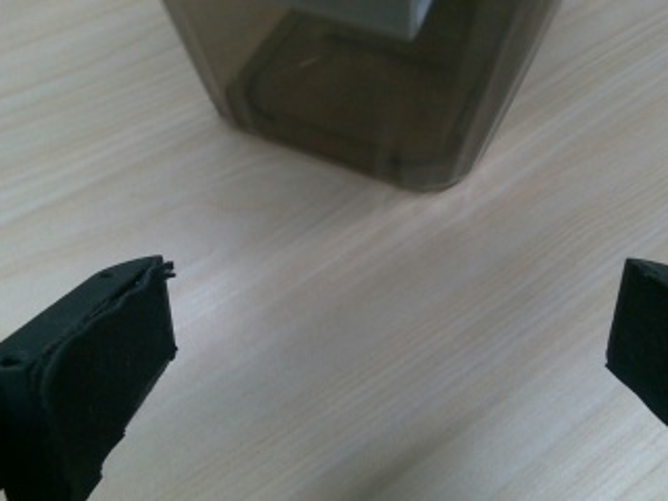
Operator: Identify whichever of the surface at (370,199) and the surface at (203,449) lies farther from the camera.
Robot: The surface at (370,199)
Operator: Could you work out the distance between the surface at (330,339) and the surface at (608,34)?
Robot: ~22.0 cm
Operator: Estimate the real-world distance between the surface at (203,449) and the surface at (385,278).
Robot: ~8.7 cm
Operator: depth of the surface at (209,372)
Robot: ~16.0 cm
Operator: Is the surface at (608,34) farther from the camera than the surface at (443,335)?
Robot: Yes
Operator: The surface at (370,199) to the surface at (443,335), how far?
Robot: ~6.4 cm
